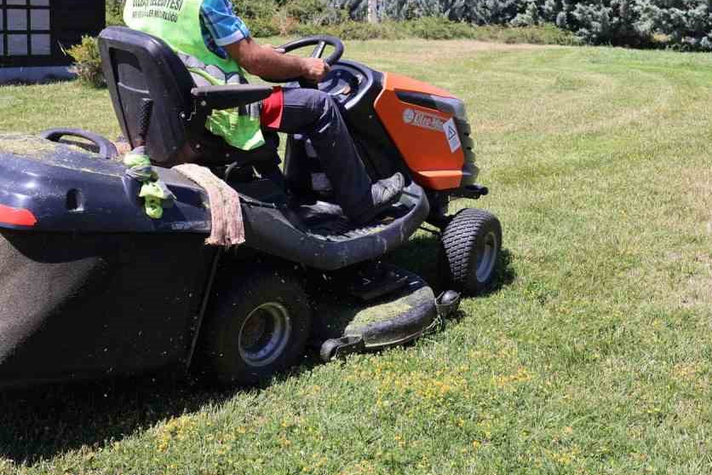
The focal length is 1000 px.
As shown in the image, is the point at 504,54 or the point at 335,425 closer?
the point at 335,425

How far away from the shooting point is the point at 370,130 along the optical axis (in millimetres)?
5006

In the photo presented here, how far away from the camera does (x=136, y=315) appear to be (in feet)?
12.0

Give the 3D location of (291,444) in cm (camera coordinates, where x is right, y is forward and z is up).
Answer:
(-23, 376, -76)

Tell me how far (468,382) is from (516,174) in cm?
442

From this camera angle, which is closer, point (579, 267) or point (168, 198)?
point (168, 198)

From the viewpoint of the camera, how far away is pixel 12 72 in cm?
1331

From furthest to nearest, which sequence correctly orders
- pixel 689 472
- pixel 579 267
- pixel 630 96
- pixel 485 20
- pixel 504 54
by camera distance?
1. pixel 485 20
2. pixel 504 54
3. pixel 630 96
4. pixel 579 267
5. pixel 689 472

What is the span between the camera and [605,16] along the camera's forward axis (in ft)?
78.8

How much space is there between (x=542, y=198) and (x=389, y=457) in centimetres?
430

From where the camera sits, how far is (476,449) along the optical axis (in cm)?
373

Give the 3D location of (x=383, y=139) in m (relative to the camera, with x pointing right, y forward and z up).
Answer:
(0.14, 5.07, 0.50)

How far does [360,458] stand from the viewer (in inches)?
145

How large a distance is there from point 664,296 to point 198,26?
3036 millimetres

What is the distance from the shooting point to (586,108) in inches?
471

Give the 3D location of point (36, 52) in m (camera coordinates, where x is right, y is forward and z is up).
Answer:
(-4.21, 13.73, 2.47)

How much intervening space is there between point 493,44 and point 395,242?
1906cm

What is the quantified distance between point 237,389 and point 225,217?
30.8 inches

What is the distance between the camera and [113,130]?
9744mm

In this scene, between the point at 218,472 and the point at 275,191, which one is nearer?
the point at 218,472

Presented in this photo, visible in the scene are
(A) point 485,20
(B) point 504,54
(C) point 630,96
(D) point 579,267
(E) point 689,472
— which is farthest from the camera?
(A) point 485,20

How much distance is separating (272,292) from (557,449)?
4.26ft

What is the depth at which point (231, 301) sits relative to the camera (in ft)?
13.1
